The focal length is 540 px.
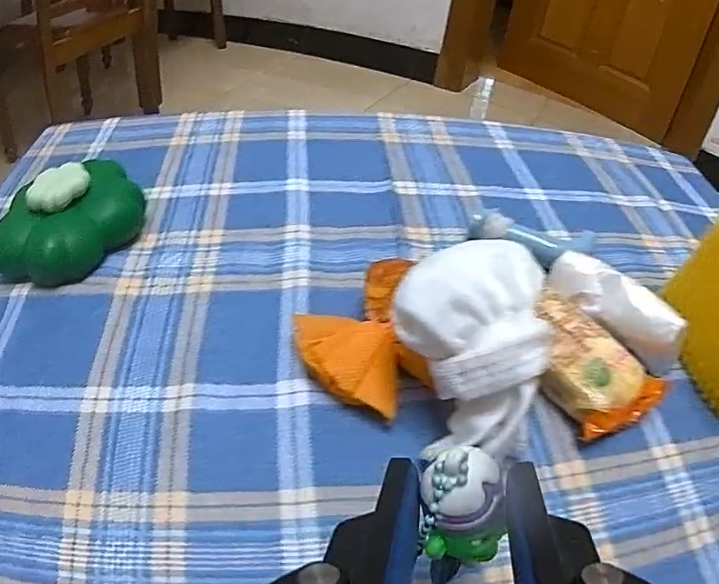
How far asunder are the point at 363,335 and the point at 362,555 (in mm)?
131

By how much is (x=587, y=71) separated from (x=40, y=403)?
2.162m

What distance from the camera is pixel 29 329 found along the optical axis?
23.0 cm

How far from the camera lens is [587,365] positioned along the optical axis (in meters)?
0.201

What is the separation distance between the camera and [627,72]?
1.754 m

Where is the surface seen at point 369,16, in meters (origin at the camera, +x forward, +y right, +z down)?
(1.868, -0.008, -1.059)

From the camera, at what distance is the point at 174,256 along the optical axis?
271mm

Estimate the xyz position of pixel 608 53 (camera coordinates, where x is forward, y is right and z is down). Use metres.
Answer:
(1.769, 0.912, -0.957)

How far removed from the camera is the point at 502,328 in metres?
0.172

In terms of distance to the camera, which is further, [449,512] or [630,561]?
[630,561]

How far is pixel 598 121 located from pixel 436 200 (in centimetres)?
185.7

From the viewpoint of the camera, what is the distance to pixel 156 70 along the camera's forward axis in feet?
5.061

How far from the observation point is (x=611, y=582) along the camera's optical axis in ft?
0.216

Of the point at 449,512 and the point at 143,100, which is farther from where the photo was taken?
the point at 143,100

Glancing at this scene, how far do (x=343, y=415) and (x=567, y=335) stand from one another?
9.9 cm

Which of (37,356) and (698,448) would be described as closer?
(698,448)

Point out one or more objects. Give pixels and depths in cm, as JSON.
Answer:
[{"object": "blue plaid table", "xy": [127, 424], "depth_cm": 19.8}, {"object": "white packet", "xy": [618, 302], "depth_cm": 22.2}, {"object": "snack packet", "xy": [588, 363], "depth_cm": 20.1}, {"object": "green flower-shaped box", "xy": [66, 220], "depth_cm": 25.0}, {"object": "white sock", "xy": [475, 328], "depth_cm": 17.3}]

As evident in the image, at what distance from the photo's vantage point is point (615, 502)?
0.178 metres
